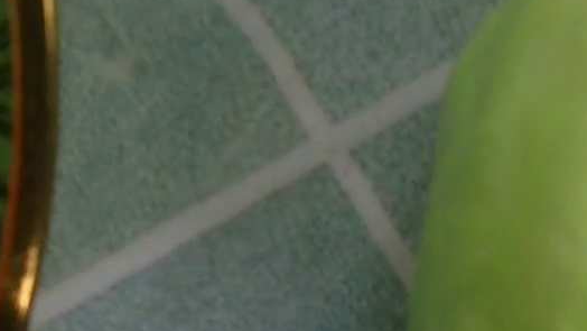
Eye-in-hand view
Query: Which lies at the greater depth: the surface at (165, 201) or the surface at (514, 300)? Tell me briefly.
Result: It's the surface at (165, 201).
Query: Could you estimate how far the surface at (190, 273) is from the camera? Report lengths in millimeters. Tell me briefly.
Result: Roughly 127mm.
Query: In this picture, how far from the camera is the surface at (175, 172)? Report lengths in millimeters. Tell me briefly.
Result: Looks like 124mm.
Query: Measure the surface at (175, 172) to the surface at (165, 201), straight line. Report lengths in millimeters. Tell me briefly.
Result: Around 4mm, point to point.
Query: Judging from the image, how far is the surface at (317, 291) from the surface at (514, 300)? Report lengths in millimeters. Tell me briefly.
Result: About 42mm apart.
